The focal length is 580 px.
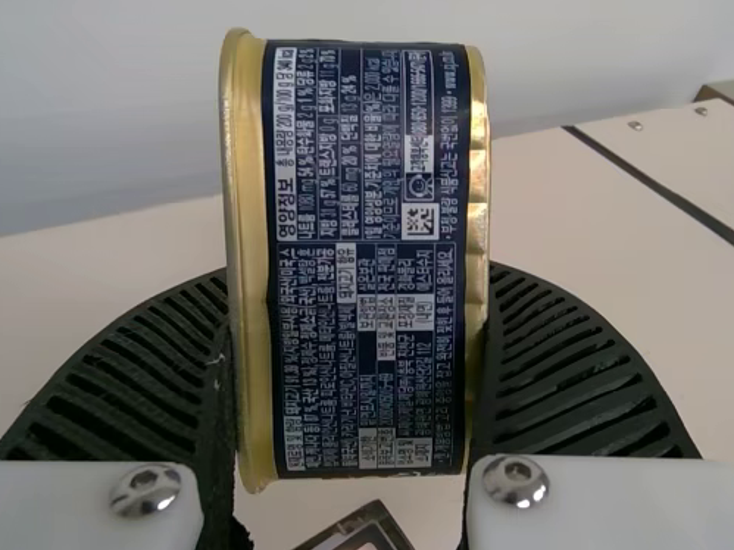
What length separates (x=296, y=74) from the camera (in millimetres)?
100

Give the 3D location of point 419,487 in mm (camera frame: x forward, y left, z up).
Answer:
(232, -22, -86)

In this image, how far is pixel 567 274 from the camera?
34.8 cm

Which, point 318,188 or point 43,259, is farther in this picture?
point 43,259

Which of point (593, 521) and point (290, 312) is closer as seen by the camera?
point (593, 521)

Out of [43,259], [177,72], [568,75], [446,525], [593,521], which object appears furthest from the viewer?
[568,75]

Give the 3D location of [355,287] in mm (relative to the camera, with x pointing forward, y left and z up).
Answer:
(105, 2, -2)

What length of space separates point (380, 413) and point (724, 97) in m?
0.722

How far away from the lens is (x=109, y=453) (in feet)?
0.272

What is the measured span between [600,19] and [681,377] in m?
0.340

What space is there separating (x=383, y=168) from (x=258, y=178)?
22 millimetres

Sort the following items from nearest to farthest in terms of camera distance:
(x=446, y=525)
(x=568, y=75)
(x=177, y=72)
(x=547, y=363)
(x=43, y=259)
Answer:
(x=547, y=363) → (x=446, y=525) → (x=43, y=259) → (x=177, y=72) → (x=568, y=75)

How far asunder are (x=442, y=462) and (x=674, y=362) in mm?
253

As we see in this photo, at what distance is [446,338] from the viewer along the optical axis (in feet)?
0.351

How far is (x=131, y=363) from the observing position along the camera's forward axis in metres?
0.098

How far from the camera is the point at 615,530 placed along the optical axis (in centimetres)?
6.1

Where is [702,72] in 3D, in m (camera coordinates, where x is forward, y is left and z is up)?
(0.637, -0.391, 0.236)

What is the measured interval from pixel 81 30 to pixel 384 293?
0.878ft

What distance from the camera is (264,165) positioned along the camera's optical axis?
0.101 metres

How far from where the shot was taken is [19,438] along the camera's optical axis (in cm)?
8.3

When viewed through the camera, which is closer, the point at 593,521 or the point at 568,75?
the point at 593,521

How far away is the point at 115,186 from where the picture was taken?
0.358m

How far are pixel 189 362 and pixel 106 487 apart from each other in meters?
0.034
